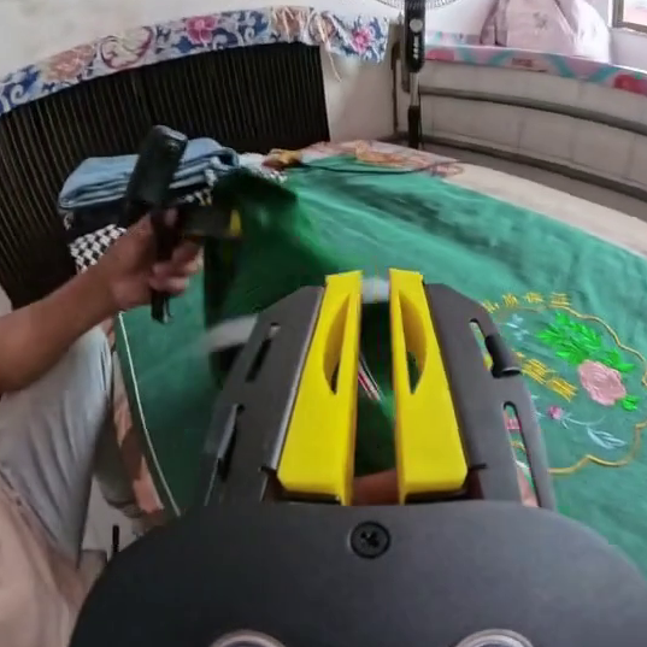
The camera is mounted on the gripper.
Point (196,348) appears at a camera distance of 58.5 centimeters.
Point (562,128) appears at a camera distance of 116.6 centimeters.
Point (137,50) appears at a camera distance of 91.9 centimeters.
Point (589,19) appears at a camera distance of 153.8 centimeters.
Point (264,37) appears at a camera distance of 112.0 centimeters.
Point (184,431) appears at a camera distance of 46.9 centimeters.
